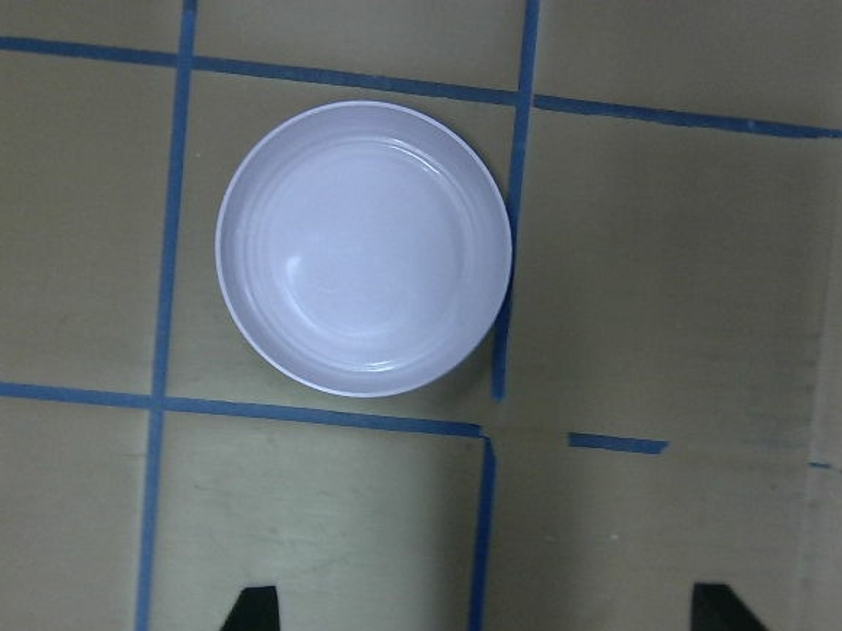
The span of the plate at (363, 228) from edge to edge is 0.203 metres.
